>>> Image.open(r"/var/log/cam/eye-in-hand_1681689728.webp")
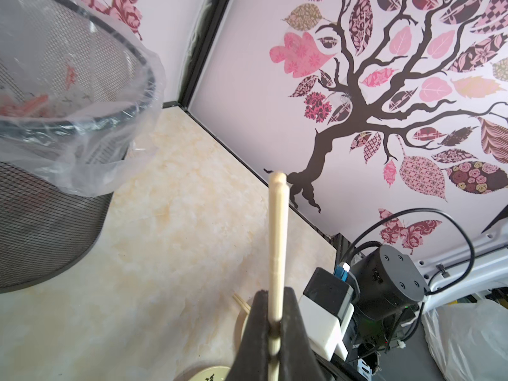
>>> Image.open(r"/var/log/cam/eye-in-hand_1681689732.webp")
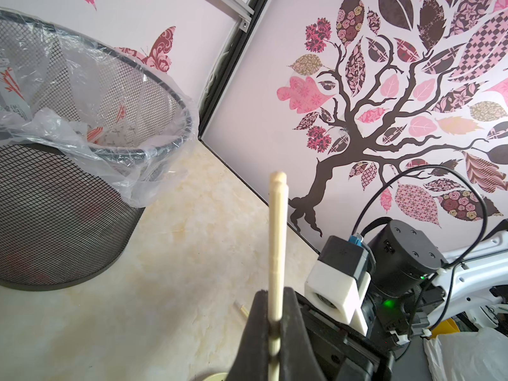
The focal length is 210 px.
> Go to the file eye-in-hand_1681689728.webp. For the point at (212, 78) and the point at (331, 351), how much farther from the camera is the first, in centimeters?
58.6 cm
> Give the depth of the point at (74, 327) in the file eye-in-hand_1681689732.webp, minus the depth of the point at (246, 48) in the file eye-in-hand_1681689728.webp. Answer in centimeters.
-33.1 cm
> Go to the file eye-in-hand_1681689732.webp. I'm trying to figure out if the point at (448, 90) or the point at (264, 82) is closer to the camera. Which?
the point at (448, 90)
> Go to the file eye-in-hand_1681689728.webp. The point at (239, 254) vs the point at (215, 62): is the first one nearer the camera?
yes
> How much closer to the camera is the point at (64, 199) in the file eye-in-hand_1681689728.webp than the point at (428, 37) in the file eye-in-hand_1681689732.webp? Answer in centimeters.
28.2 cm
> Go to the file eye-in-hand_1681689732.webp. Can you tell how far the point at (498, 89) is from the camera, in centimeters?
47.1 cm
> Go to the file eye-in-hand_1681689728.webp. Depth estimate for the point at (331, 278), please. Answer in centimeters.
17.0 cm
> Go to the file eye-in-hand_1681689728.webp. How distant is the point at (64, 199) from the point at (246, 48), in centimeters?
62.2 cm
